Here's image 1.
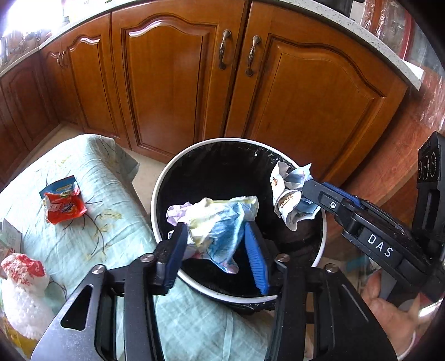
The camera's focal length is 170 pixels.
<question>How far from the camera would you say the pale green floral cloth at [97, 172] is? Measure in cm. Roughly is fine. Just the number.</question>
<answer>20</answer>
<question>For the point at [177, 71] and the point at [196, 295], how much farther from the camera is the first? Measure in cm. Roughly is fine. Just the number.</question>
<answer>27</answer>
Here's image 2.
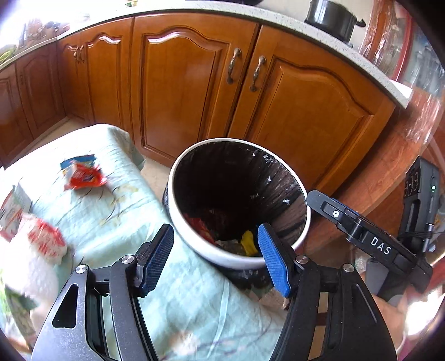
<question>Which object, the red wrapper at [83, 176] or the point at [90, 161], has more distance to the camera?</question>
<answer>point at [90, 161]</answer>
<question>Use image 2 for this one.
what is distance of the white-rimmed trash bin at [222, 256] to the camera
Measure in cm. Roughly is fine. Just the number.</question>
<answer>16</answer>
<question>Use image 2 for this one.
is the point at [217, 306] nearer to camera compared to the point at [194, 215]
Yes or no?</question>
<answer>Yes</answer>
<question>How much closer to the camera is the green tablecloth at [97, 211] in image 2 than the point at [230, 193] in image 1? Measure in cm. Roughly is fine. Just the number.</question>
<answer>9</answer>
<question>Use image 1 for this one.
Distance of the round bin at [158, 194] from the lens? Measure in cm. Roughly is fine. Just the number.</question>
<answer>17</answer>
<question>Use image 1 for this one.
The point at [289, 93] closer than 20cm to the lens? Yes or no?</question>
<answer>No</answer>
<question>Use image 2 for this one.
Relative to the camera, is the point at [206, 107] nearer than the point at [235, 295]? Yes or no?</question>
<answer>No</answer>
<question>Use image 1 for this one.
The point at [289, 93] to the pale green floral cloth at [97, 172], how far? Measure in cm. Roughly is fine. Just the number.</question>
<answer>44</answer>
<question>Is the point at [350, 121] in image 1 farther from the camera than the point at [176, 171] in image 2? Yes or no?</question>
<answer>Yes</answer>
